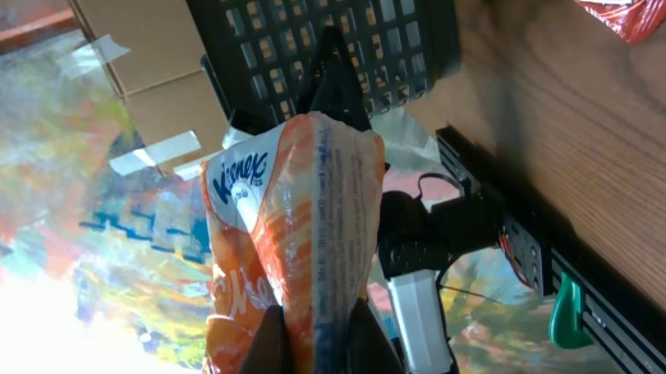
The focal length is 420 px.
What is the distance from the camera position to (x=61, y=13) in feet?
2.682

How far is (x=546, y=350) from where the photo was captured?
1.459 meters

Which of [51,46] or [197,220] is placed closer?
[51,46]

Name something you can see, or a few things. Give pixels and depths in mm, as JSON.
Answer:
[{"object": "orange packet", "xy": [285, 249], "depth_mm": 83}]

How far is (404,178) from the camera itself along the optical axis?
1.055 m

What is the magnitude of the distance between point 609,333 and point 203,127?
2.821ft

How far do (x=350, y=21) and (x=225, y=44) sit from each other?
13.6cm

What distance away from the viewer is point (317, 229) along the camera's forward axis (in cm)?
8.2

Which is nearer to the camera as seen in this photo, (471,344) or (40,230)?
(40,230)

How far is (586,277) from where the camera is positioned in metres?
0.333

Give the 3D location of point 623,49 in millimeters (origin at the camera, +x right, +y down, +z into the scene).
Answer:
(166, -79, 245)

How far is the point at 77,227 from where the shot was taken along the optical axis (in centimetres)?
105.9

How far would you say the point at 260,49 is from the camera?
1.435ft

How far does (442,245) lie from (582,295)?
13.5 centimetres

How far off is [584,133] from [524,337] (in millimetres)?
1325

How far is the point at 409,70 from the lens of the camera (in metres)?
0.488

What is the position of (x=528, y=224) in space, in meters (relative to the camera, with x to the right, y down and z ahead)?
(0.185, 0.035, 0.405)

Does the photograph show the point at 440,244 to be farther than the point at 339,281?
Yes
